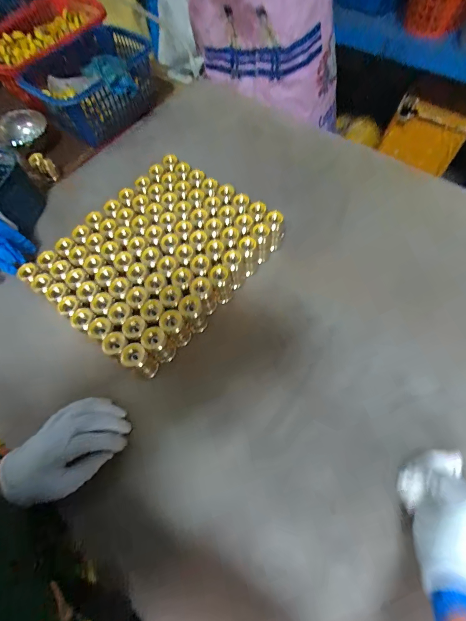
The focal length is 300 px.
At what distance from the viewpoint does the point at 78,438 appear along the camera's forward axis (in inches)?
13.64

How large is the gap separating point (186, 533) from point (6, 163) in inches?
27.12

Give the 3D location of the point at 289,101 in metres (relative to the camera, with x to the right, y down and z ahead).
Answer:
(0.125, -0.462, 0.663)

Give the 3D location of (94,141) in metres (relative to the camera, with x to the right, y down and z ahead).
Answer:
(-0.323, -0.394, 0.698)

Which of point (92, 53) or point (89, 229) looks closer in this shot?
point (89, 229)

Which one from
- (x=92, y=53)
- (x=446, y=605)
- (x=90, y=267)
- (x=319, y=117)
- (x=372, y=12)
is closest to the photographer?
(x=446, y=605)

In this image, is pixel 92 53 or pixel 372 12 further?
pixel 372 12

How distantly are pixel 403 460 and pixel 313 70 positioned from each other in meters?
0.736

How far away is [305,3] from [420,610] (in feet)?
2.965

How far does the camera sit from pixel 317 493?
35.2cm

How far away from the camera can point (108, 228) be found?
48.3 cm

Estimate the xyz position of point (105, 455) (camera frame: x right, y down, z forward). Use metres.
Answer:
(-0.154, 0.174, 0.360)

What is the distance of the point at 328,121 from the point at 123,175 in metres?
0.587

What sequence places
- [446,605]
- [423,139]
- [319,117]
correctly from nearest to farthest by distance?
[446,605]
[319,117]
[423,139]

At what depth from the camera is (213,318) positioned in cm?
47.0

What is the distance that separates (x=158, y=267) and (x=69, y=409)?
22.2cm

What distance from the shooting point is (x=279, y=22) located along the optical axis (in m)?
0.573

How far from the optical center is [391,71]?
3.399 feet

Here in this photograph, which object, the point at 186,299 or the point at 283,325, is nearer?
the point at 186,299

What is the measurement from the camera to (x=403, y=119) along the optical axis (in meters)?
0.981

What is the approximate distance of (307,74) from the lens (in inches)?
24.63

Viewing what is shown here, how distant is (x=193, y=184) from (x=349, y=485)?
1.610 ft

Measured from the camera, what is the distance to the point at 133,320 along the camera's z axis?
16.07 inches
